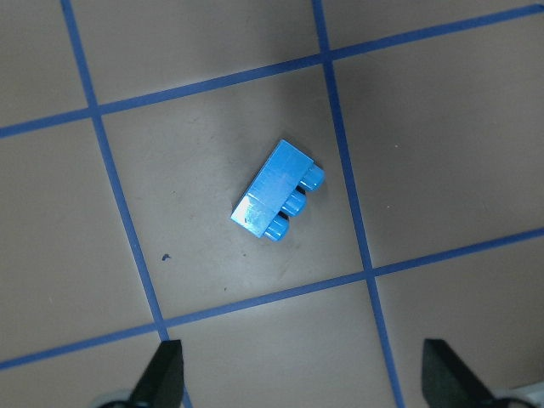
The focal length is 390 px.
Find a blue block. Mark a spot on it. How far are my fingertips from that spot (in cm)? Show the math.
Where the fingertips would meet: pixel (304, 347), depth ≈ 16.0 cm
Blue block: pixel (273, 195), depth ≈ 38.4 cm
Ahead = object depth − fingertip depth = 38.4 − 16.0 = 22.4 cm
Right of the fingertips ≈ -1.3 cm
Down from the fingertips ≈ -6.8 cm
Distance = √(ahead² + right² + down²) = √(22.4² + (-1.3)² + (-6.8)²) = 23.4 cm
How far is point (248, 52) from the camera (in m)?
0.392
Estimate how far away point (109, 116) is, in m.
0.397
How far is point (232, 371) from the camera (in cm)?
44.8
